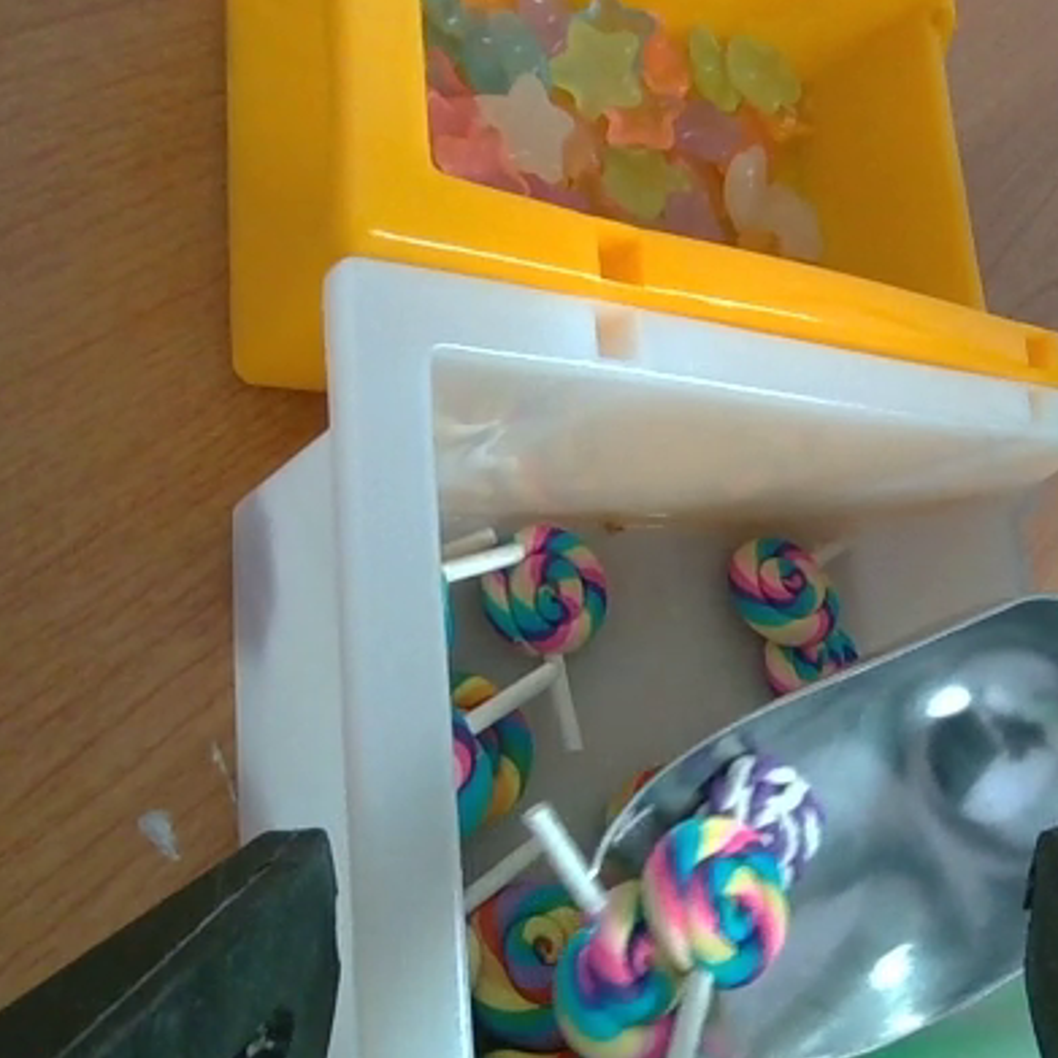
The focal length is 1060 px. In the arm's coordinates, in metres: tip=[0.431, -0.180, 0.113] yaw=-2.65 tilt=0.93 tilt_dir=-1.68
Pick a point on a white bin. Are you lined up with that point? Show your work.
White bin: pixel (491, 404)
Where the gripper would land if lowered straight down: (315, 866)
Gap right in the image ≈ -0.006 m (measured in the arm's xy plane; from this camera angle, the point appears right of the landing spot)
Gap up in the image ≈ 0.057 m
Image right, in the arm's axes = (cos(yaw), sin(yaw)) = (cos(-2.65), sin(-2.65)) = (-0.882, -0.472)
Image up, in the arm's axes = (-sin(yaw), cos(yaw)) = (0.472, -0.882)
Move = gap right · image right + gap up · image up = -0.006 · (-0.882, -0.472) + 0.057 · (0.472, -0.882) = (0.032, -0.047) m
Target = tip + move = (0.431, -0.180) + (0.032, -0.047) = (0.463, -0.227) m
Distance to move = √(0.032² + (-0.047)²) = 0.057 m
Lined up (within 0.02 m)? 0.057 ≥ 0.02, so no
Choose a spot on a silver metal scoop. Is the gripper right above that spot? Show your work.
Silver metal scoop: pixel (1016, 726)
Where the gripper would land if lowered straight down: (315, 866)
Gap right in the image ≈ 0.103 m
Gap up in the image ≈ 0.024 m
Image right, in the arm's axes = (cos(yaw), sin(yaw)) = (cos(-2.65), sin(-2.65)) = (-0.882, -0.472)
Image up, in the arm's axes = (-sin(yaw), cos(yaw)) = (0.472, -0.882)
Move = gap right · image right + gap up · image up = 0.103 · (-0.882, -0.472) + 0.024 · (0.472, -0.882) = (-0.080, -0.070) m
Target = tip + move = (0.431, -0.180) + (-0.080, -0.070) = (0.351, -0.250) m
Distance to move = √((-0.080)² + (-0.070)²) = 0.106 m
Lined up (within 0.02 m)? 0.106 ≥ 0.02, so no
